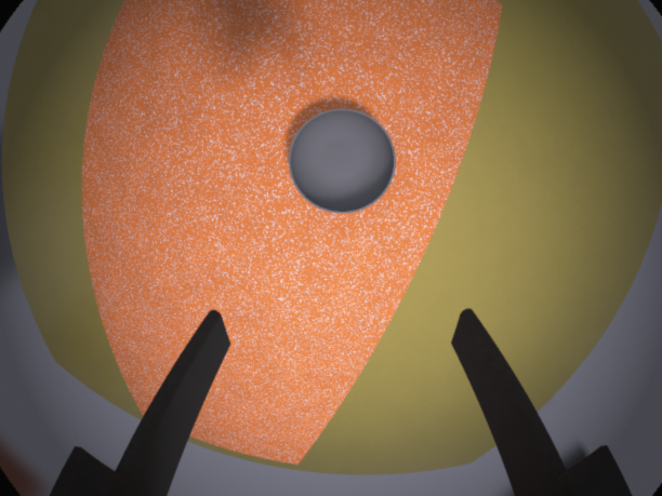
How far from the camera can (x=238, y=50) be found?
0.964 ft

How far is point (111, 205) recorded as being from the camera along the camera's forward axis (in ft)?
1.272

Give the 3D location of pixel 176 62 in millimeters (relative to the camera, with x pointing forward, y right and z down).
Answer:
(291, -272, -326)

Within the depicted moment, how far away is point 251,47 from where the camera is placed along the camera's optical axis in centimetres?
29.3

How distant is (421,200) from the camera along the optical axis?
391 millimetres

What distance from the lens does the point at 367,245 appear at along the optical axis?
1.386 ft

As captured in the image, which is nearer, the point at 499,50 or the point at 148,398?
the point at 148,398

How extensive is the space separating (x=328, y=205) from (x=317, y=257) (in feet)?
0.349

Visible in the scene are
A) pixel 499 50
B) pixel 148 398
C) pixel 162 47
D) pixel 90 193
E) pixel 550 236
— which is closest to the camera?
pixel 162 47

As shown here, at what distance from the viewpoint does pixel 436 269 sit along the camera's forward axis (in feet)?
4.880

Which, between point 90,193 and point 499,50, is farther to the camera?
point 499,50

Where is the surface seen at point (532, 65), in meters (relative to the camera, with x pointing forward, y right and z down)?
(0.931, 1.319, -1.214)

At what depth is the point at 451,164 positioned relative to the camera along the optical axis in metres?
0.366

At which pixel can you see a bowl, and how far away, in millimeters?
[342, 161], 365 millimeters

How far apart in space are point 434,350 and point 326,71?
200.6 cm

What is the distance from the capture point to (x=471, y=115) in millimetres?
331

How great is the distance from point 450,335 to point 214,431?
1.713 metres

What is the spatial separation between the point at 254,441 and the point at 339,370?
0.593 metres
